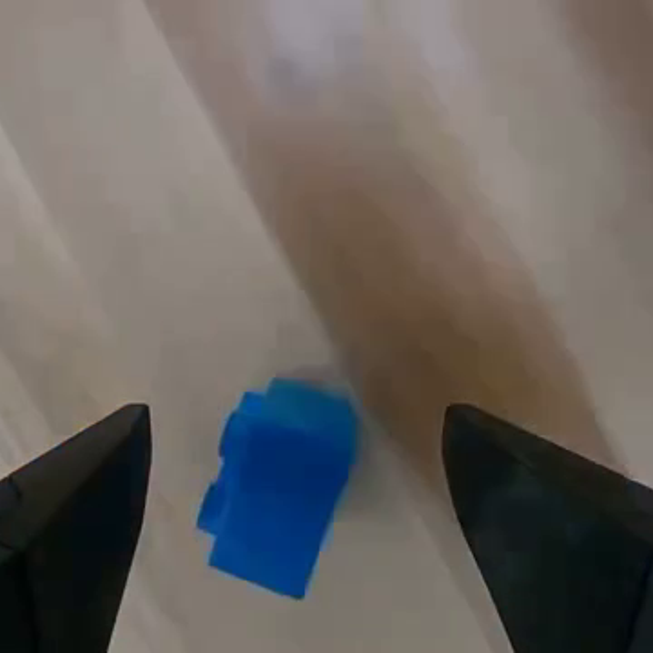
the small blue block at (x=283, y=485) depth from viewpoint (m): 0.11
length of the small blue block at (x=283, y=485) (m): 0.04
